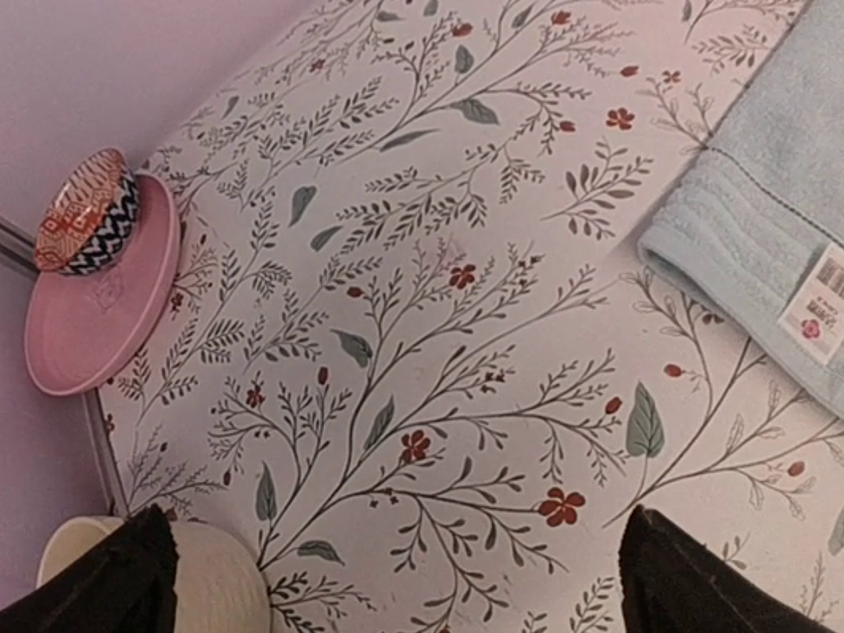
tool-frame move to the towel at (784, 229): 18.5 cm right, 1.4 cm up and 14.0 cm forward
